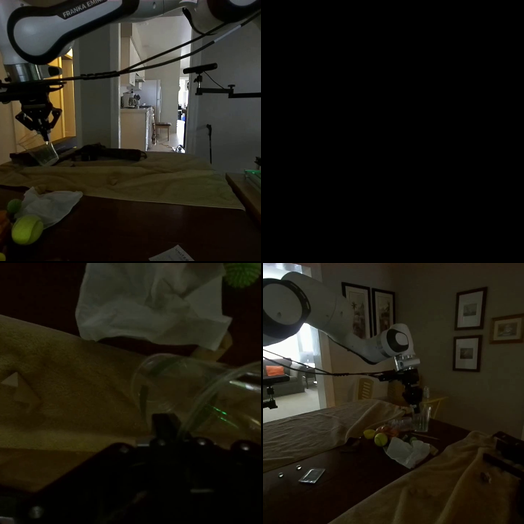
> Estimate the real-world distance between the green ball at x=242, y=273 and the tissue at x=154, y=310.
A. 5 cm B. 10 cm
B
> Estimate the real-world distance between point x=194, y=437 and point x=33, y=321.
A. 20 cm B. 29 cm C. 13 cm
B
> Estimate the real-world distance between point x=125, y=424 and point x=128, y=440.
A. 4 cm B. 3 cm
B
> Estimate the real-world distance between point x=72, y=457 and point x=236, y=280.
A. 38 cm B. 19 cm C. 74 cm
A
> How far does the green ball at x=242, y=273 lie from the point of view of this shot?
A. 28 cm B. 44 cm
A
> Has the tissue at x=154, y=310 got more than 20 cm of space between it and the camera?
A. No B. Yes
B
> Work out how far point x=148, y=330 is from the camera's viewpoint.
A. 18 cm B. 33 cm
B
